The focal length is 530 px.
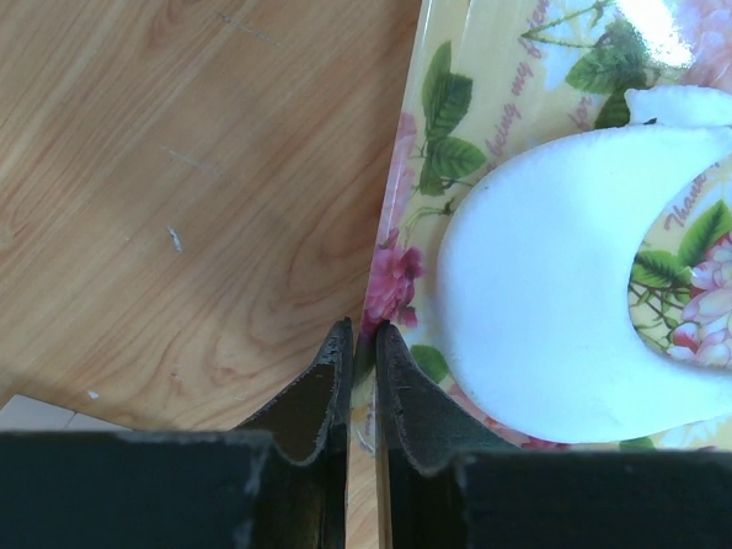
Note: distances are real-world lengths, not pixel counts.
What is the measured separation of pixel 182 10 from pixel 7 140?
57 mm

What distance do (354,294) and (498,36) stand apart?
0.076 meters

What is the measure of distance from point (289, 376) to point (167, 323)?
40 millimetres

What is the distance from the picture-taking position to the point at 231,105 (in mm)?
130

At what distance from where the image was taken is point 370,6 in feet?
0.391

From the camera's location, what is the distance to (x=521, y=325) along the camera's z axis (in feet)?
0.467

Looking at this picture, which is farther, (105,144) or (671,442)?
(671,442)

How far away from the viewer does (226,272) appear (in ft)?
0.492

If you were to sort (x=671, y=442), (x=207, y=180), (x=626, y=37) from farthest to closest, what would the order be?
(x=671, y=442), (x=207, y=180), (x=626, y=37)

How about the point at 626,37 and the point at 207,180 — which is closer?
the point at 626,37

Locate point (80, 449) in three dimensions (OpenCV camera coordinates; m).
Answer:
(-0.018, 0.011, 0.033)

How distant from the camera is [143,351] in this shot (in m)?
0.162

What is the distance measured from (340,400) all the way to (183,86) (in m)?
0.085

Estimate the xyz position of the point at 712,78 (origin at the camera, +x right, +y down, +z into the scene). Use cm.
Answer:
(7.9, -4.5, 11.9)

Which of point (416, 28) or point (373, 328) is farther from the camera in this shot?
point (373, 328)

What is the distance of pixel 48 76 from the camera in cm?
12.7

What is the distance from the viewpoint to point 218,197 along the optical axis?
0.460 ft

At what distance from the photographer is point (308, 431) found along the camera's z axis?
77 mm

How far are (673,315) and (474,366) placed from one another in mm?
58

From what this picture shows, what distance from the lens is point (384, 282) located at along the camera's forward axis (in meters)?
0.140

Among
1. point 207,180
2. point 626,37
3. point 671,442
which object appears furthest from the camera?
point 671,442

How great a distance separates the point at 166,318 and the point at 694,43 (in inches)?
6.00

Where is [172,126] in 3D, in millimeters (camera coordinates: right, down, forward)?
(-48, -37, 132)
